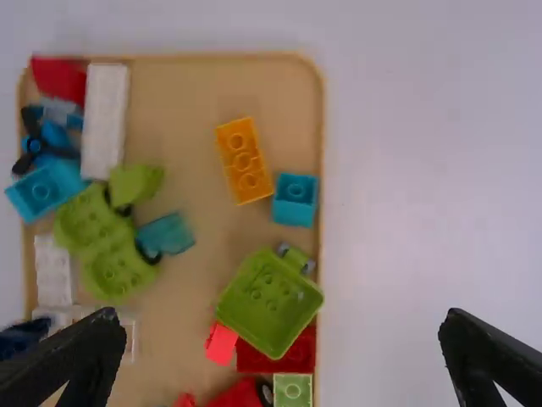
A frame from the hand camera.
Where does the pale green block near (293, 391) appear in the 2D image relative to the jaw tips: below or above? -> Below.
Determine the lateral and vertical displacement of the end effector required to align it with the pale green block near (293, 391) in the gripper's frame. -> Right 12 mm, down 193 mm.
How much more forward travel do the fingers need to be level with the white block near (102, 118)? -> About 211 mm.
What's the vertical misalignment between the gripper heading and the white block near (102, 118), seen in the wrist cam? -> Up 18 mm.
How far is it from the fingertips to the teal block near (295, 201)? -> About 175 mm.
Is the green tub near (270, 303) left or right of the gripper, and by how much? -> Left 7 mm.
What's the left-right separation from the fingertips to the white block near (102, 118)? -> Left 148 mm.
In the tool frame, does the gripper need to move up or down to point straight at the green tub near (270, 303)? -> Down.
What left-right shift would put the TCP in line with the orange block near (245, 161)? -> Left 27 mm.
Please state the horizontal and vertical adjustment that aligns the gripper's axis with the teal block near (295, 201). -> Right 13 mm, down 40 mm.
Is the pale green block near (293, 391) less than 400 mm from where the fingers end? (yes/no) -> Yes.
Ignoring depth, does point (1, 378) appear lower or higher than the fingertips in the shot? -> Lower.
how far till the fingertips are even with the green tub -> About 128 mm.
